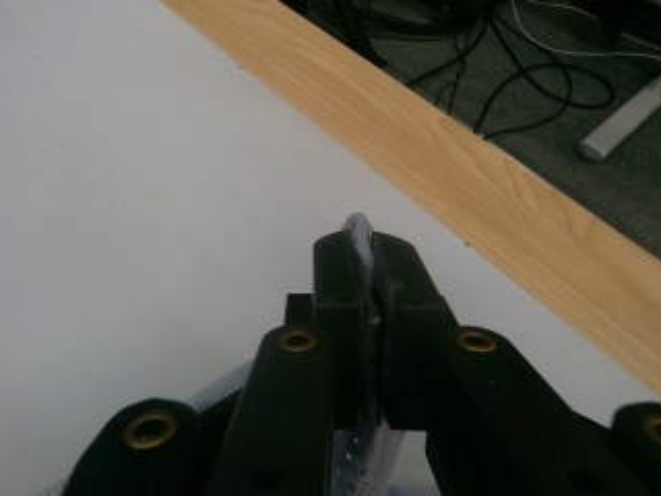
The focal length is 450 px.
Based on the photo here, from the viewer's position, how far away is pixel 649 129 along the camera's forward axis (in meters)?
1.27

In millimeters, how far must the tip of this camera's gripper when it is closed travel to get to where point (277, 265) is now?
128

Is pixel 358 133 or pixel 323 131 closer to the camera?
pixel 323 131

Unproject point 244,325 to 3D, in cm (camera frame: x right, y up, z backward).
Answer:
(-4.2, -3.8, -21.8)

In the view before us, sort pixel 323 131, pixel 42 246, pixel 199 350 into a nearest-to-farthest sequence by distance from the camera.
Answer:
pixel 199 350 < pixel 42 246 < pixel 323 131

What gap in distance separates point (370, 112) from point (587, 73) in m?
1.36

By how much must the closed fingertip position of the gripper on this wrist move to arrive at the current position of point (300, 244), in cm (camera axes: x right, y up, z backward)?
(-2.1, 0.8, -13.2)

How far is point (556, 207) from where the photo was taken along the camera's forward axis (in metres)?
0.30

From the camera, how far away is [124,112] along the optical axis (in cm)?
28.6

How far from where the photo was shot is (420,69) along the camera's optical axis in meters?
1.32

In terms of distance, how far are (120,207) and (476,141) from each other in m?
0.24

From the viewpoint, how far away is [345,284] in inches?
3.47

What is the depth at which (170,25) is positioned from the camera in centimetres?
33.7

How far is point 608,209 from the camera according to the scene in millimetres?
1103

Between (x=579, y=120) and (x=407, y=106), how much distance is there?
114.8cm

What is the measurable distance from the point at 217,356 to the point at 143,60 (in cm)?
22.7

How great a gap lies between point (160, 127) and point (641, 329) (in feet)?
1.02

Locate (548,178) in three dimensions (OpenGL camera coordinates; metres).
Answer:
(0.544, 0.173, -1.138)

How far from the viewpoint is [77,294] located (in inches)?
8.59

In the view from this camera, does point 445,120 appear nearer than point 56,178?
No

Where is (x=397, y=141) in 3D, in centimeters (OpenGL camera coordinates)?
(4.7, 7.5, -32.0)

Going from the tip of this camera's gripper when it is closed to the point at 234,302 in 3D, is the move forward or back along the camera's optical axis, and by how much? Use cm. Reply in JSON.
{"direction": "forward", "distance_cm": 11.1}

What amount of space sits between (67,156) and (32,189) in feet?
0.09

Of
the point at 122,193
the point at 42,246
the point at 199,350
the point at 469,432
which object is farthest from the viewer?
the point at 122,193

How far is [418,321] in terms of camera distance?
79 mm

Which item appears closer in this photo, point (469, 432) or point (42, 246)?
point (469, 432)

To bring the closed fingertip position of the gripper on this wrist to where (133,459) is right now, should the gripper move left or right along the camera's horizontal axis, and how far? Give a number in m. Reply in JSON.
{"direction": "left", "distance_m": 0.028}
